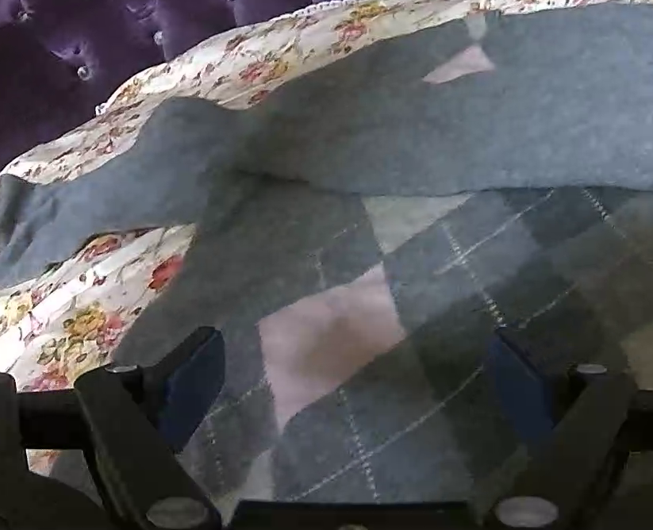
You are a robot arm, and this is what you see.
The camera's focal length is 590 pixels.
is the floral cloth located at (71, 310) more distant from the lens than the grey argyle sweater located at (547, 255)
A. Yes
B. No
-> A.
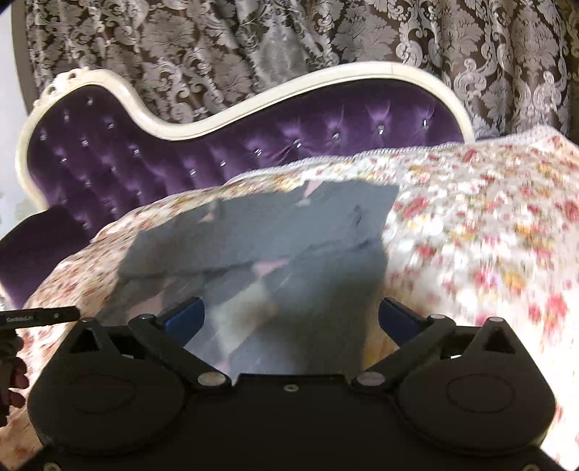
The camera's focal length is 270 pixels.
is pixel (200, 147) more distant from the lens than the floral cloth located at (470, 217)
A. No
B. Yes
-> B.
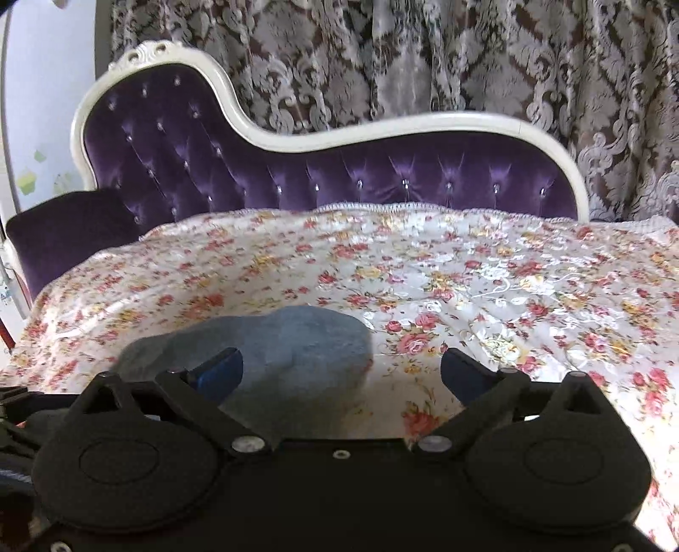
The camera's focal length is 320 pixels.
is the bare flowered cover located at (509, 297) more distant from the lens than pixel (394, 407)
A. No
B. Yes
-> B.
